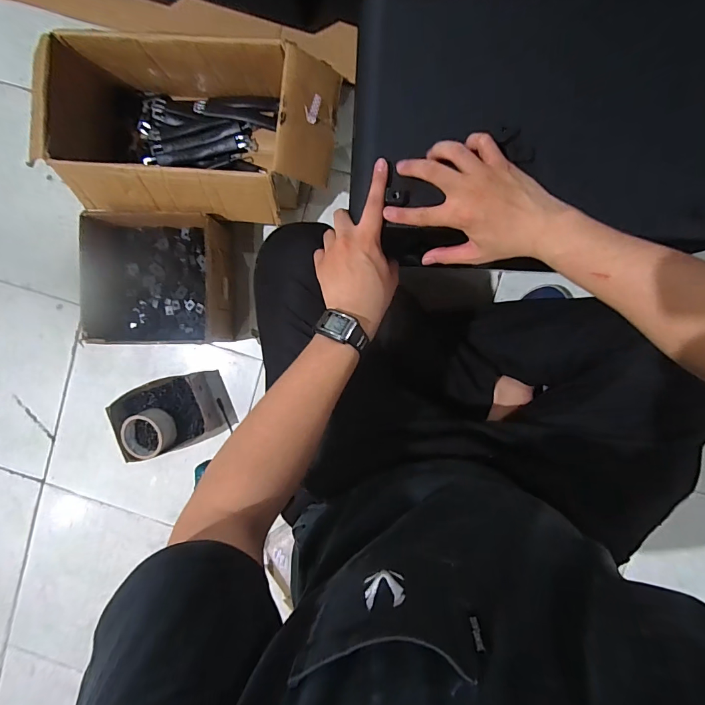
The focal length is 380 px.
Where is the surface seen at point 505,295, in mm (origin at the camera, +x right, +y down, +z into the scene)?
(292, -108, 730)

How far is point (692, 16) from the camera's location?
423 millimetres

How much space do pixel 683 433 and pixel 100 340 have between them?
35.21 inches

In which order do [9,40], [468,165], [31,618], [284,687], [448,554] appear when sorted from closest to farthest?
[284,687] < [448,554] < [468,165] < [9,40] < [31,618]

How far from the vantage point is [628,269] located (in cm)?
32.0

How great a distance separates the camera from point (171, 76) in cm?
68.7

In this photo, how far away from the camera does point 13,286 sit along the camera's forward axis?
83.5 cm

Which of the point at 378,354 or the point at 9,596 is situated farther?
the point at 9,596

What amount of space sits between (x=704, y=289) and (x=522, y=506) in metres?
0.238

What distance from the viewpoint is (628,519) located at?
49.8 centimetres

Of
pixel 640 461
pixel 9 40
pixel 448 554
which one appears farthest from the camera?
pixel 9 40

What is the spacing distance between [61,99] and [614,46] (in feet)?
2.749

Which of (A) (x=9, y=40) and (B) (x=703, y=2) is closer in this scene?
(B) (x=703, y=2)

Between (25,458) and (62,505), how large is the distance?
12.9 cm

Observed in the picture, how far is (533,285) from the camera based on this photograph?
69.0 cm

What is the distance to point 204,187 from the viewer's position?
0.636 m

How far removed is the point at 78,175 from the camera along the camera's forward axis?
64.8 cm

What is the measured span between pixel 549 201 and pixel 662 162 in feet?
0.789

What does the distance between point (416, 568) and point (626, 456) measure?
0.393m

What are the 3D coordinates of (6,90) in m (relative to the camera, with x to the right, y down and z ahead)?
(-0.687, -0.521, 0.761)

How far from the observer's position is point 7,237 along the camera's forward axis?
825 mm

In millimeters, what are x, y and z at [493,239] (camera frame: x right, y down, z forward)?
(145, -116, 394)

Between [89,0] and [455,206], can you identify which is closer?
[455,206]
